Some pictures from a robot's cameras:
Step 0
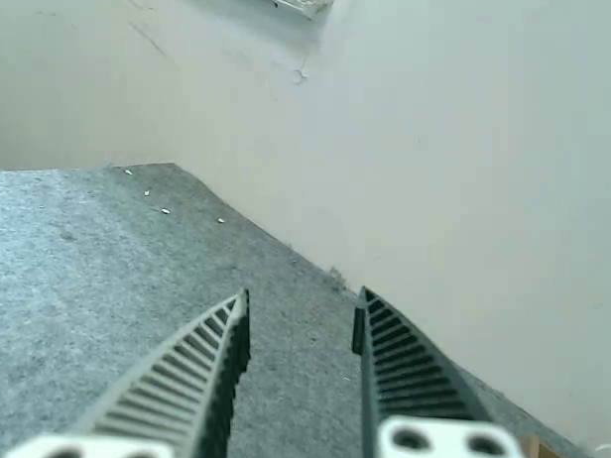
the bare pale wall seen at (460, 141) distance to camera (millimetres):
502
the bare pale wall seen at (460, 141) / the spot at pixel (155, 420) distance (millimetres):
482
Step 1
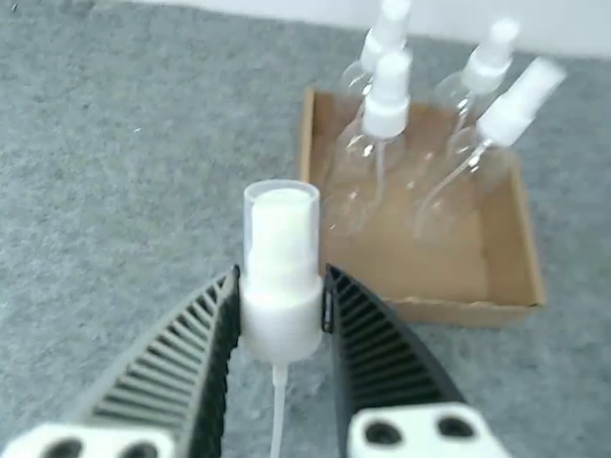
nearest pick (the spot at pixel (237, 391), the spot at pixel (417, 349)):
spot at pixel (417, 349)
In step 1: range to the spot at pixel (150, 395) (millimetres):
85
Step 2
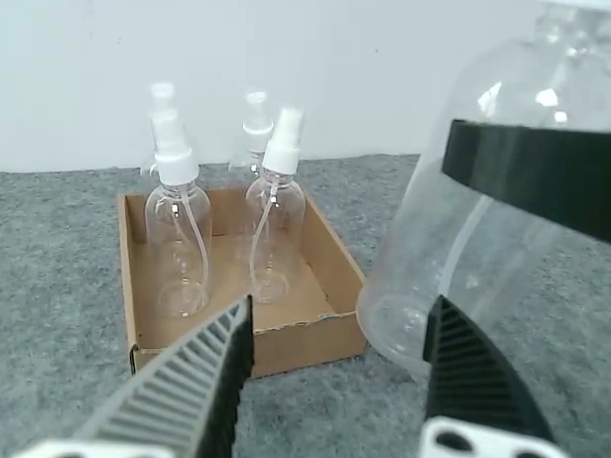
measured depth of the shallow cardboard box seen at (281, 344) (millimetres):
300
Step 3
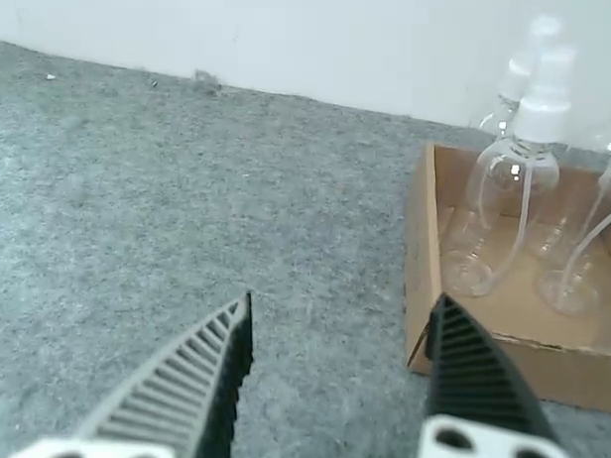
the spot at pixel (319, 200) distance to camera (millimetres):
380
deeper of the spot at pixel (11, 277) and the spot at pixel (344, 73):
spot at pixel (344, 73)
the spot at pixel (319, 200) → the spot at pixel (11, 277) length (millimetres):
231
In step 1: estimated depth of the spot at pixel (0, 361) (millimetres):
301
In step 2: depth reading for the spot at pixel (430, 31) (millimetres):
567
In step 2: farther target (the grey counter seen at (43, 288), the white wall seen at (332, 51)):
white wall
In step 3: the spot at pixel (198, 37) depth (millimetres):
527
